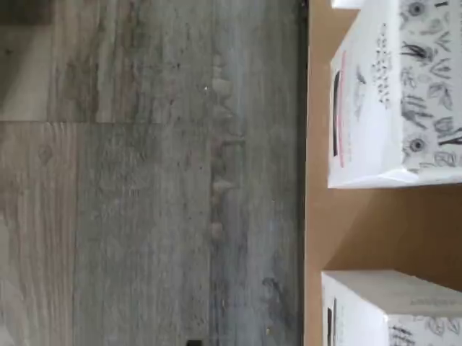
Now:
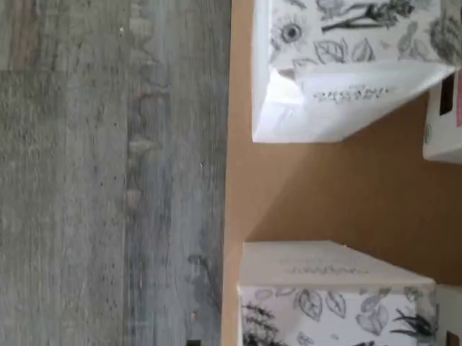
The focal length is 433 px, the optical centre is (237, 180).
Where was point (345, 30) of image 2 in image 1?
[454, 145]
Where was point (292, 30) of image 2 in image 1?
[418, 143]
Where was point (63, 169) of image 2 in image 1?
[158, 205]
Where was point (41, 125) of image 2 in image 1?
[140, 169]
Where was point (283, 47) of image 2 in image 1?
[412, 154]
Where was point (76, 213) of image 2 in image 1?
[169, 243]
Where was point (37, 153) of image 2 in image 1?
[136, 192]
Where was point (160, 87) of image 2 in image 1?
[238, 137]
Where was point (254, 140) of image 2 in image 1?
[329, 187]
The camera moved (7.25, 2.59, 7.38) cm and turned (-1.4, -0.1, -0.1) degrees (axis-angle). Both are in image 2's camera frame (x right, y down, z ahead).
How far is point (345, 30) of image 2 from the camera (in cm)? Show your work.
In image 1: (454, 145)
Lens distortion: small
With the camera's turn undone = (454, 145) rotated by (1.4, 0.1, 0.1) degrees = (456, 135)
Disparity in x = 456 − 345 = 111 px
Pixels from centre = 456 − 237 = 219 px
Depth = (focal length × move right − pixels from centre × move ahead) ÷ disparity = (433 × 7.25 − 219 × 7.38) ÷ 111 = (3139.25 − 1616.22) ÷ 111 = 1523.03 ÷ 111 = 13.7 cm
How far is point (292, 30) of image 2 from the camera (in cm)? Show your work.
In image 1: (418, 143)
Lens distortion: small
With the camera's turn undone = (418, 143) rotated by (1.4, 0.1, 0.1) degrees = (419, 133)
Disparity in x = 419 − 292 = 127 px
Pixels from centre = 419 − 237 = 182 px
Depth = (focal length × move right − pixels from centre × move ahead) ÷ disparity = (433 × 7.25 − 182 × 7.38) ÷ 127 = (3139.25 − 1343.16) ÷ 127 = 1796.09 ÷ 127 = 14.1 cm
